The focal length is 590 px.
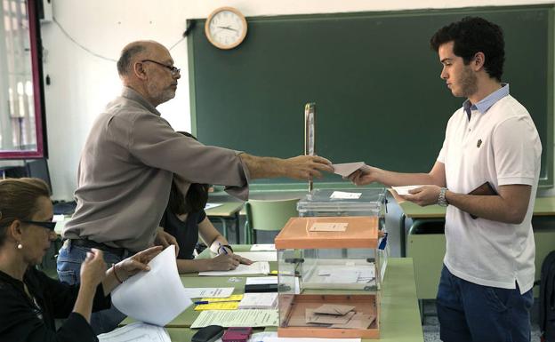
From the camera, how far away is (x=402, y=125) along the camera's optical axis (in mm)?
4742

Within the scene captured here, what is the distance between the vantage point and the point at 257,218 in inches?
162

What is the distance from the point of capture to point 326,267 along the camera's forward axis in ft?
6.63

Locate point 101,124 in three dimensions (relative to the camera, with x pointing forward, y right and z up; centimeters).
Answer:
(209, -62, 16)

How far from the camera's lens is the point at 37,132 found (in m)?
4.54

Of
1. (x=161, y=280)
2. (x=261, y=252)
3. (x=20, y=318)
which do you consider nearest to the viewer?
(x=20, y=318)

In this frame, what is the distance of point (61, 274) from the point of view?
2197 mm

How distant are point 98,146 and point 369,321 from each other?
3.64 feet

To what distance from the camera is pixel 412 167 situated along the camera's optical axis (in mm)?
4773

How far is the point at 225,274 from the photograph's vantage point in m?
2.44

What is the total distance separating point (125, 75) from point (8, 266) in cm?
99

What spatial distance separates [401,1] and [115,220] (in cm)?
332

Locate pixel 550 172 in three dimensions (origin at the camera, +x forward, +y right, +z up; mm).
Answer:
(4629, 2122, -14)

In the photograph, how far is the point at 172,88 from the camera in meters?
2.36

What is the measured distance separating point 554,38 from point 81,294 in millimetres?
4151

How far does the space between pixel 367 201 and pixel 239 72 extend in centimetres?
280

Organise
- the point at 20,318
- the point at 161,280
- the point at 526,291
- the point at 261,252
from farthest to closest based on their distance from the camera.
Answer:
1. the point at 261,252
2. the point at 526,291
3. the point at 161,280
4. the point at 20,318

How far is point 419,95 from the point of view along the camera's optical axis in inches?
185

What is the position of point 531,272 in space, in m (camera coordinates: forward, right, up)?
(2.06, 0.88, -0.35)

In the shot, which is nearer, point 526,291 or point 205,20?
point 526,291

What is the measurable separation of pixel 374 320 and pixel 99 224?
1.02 meters

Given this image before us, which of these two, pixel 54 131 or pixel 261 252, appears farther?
pixel 54 131

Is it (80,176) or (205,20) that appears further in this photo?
(205,20)
